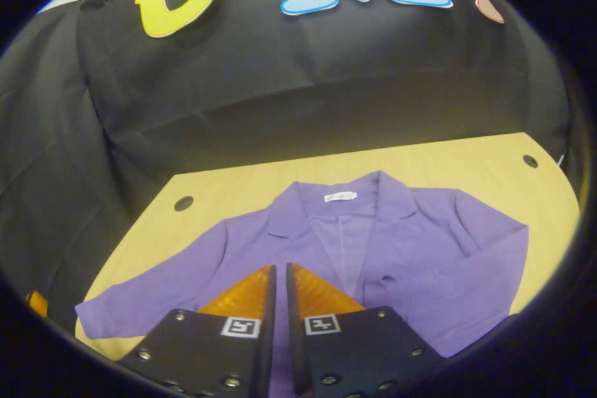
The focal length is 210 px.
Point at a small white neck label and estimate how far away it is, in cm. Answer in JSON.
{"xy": [340, 196], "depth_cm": 33.3}
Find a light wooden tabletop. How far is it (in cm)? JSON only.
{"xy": [446, 172], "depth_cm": 29.7}
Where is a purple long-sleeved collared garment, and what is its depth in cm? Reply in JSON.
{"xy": [413, 256], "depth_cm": 19.8}
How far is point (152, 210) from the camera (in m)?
0.47
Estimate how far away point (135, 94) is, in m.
0.47
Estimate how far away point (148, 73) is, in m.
0.42
